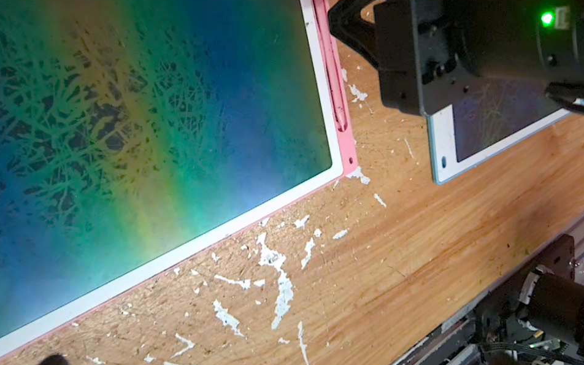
the spot at (243, 266) range from camera: 11.5 in
real distance the spot at (340, 67) to the spot at (91, 256): 8.2 in
Euclidean distance the spot at (441, 165) to the spot at (186, 251): 9.7 in
the spot at (86, 106) ↔ the spot at (243, 266) distance: 5.6 in
the spot at (186, 251) observed depth: 10.3 in
the spot at (192, 9) z distance from camera: 9.3 in
depth to the spot at (91, 256): 9.1 in
